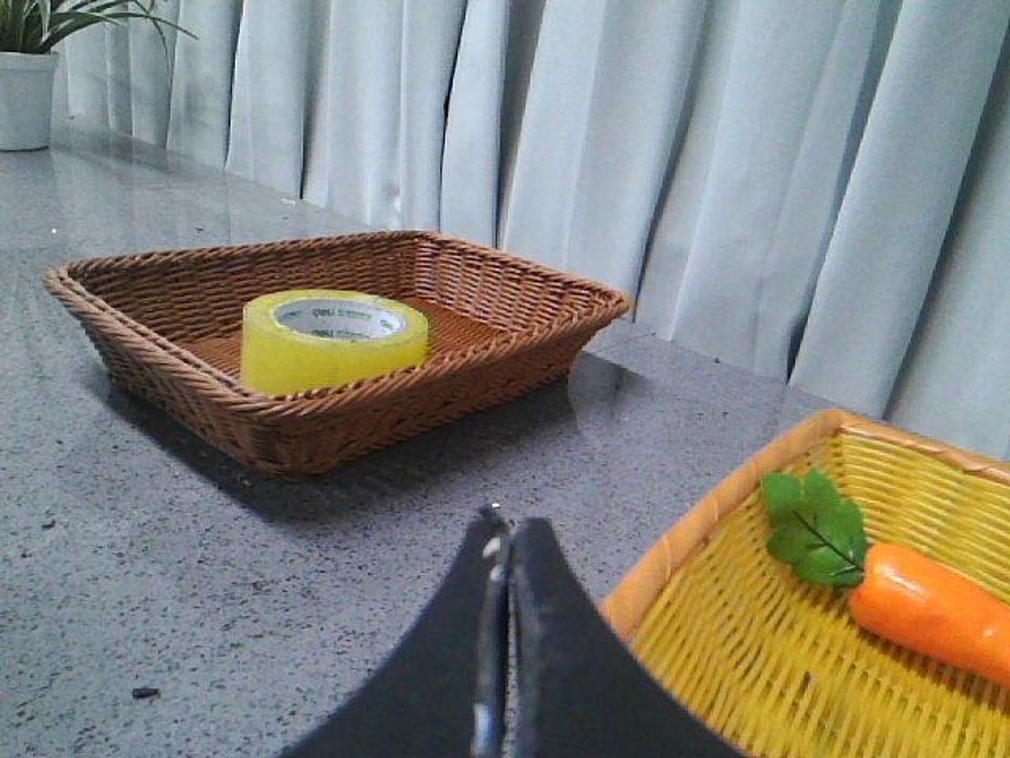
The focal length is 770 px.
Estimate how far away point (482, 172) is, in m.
0.823
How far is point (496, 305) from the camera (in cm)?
64.9
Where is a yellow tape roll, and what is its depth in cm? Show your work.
Position in the image: (306, 338)
Edge pixels: (242, 345), (427, 332)
Size in the image = √((427 - 242)² + (345 - 332)²) = 185 px
Physical size ≈ 10.4 cm
Depth = focal length · physical size / size in the image = 770 · 10.4 / 185 = 43.3 cm
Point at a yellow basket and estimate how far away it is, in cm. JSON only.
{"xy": [759, 648], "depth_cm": 32.1}
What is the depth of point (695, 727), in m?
0.066
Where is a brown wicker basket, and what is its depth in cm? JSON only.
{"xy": [510, 319], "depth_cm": 64.0}
